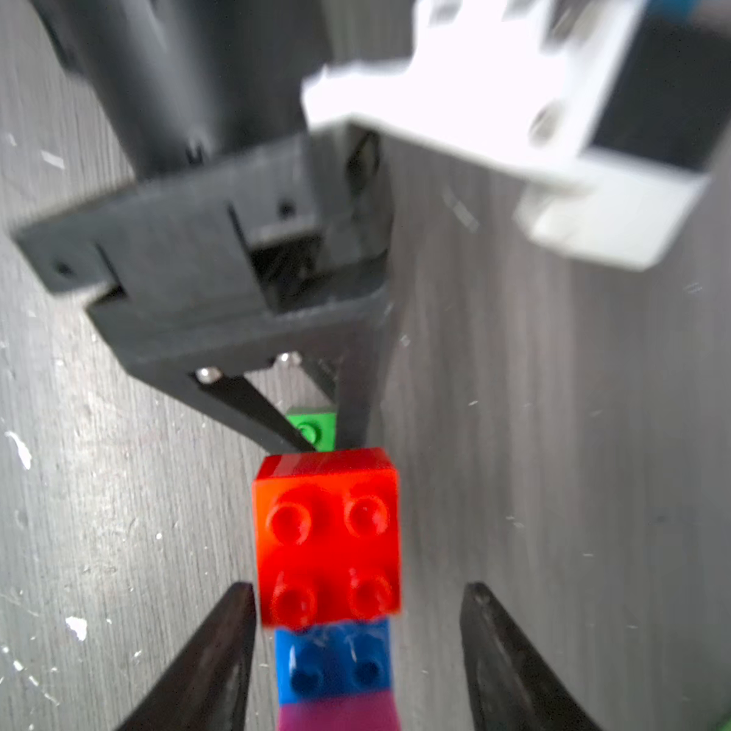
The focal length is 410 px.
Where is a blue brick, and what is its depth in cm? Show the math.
Position in the image: (331, 658)
Endpoints: (276, 667), (389, 654)
Size in pixels = √((389 - 276)² + (667 - 654)²) = 114 px
True size ≈ 2.9 cm
Depth = focal length · true size / size in pixels = 410 · 2.9 / 114 = 10.4 cm
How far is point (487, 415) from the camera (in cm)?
19.4
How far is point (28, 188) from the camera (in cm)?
17.0
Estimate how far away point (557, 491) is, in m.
0.200
